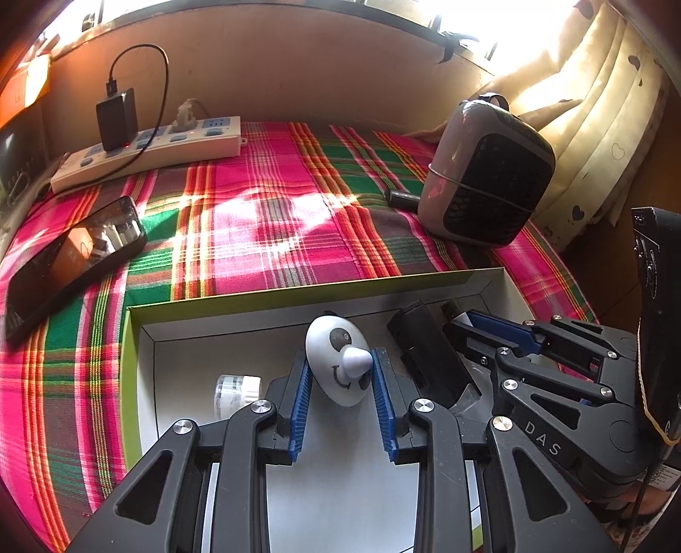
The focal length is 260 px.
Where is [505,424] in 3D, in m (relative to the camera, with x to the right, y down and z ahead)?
(0.051, 0.042, 0.062)

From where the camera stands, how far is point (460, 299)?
0.18m

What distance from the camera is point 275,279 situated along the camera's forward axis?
6.31 inches

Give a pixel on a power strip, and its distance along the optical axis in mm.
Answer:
(145,155), 189 mm

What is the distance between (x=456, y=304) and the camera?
0.557ft

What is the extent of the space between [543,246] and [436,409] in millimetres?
380

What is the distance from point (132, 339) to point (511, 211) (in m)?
0.28

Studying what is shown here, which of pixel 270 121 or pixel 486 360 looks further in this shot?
pixel 270 121

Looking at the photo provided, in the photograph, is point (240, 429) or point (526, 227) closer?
point (240, 429)

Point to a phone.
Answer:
[72, 260]

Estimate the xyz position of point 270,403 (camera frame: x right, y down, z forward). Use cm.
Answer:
(-2.3, 3.7, 7.7)

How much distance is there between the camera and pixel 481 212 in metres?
0.19

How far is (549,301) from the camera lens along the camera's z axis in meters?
0.23

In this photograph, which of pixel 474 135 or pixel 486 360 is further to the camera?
pixel 474 135

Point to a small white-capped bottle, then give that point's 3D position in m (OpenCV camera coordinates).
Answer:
(236, 389), at (-0.042, 0.040, 0.095)

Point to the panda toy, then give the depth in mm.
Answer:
(338, 366), 108 mm

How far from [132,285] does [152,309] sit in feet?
0.21

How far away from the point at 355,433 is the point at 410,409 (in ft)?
0.18

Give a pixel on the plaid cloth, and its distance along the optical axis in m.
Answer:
(273,221), 0.190 m

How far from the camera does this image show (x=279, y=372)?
0.13 meters

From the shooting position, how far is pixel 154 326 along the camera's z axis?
0.10 meters

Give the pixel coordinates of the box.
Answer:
(298, 298)

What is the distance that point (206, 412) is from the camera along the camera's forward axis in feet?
0.34
